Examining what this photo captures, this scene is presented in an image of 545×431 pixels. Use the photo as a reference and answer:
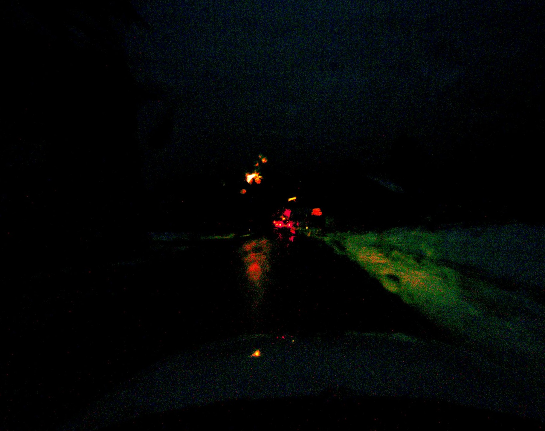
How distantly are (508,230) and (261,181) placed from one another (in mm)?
42694

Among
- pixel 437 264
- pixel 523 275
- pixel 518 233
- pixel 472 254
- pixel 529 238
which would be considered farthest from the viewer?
pixel 518 233

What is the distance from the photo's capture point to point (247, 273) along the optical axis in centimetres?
862

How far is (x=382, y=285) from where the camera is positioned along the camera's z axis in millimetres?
6413

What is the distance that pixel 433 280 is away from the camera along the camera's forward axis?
19.5 ft

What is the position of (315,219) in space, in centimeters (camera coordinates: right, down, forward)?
(471, 36, 3079)

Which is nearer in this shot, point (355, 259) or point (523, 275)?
point (523, 275)

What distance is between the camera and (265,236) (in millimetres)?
28375

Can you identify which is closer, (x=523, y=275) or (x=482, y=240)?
(x=523, y=275)

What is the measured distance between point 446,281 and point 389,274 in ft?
5.66

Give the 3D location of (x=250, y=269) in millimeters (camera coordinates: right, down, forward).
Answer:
(-648, 1664, 9205)

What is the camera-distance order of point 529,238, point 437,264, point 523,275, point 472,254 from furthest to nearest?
point 529,238
point 472,254
point 437,264
point 523,275

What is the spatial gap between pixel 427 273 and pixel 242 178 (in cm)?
4649

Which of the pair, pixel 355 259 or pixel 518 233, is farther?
pixel 518 233

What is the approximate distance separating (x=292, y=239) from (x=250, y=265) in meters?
13.2

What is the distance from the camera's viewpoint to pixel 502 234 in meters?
13.6

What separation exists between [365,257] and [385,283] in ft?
13.7

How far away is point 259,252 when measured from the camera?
14.2 meters

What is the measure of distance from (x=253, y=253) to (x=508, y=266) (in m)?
10.1

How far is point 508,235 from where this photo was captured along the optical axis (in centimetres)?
1316

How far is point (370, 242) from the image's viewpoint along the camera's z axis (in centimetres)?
1716

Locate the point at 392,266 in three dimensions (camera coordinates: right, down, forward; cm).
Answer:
(356, 149, 817)

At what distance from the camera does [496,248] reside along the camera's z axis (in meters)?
9.78
